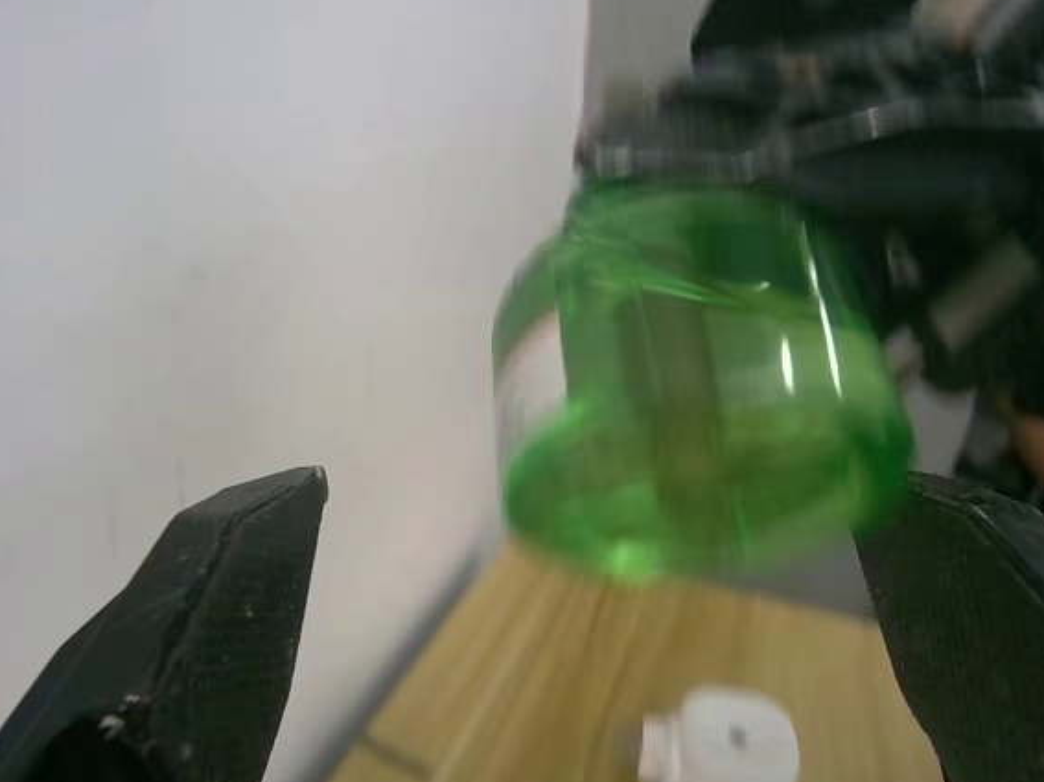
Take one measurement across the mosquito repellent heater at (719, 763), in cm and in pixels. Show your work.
Actual span ≈ 7.6 cm
Edge pixels: (644, 749), (798, 778)
Span in the image = √((798 − 644)² + (778 − 749)²) = 157 px
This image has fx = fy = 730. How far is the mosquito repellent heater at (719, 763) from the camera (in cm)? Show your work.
Distance from the camera = focal length × actual span ÷ span in the image = 730 × 7.6 ÷ 157 = 35.3 cm
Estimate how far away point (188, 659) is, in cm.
6.3
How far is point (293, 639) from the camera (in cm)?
8.6
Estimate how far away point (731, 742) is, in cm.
34.8
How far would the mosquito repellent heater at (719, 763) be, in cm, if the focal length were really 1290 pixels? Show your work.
Distance from the camera = focal length × actual span ÷ span in the image = 1290 × 7.6 ÷ 157 = 62.4 cm
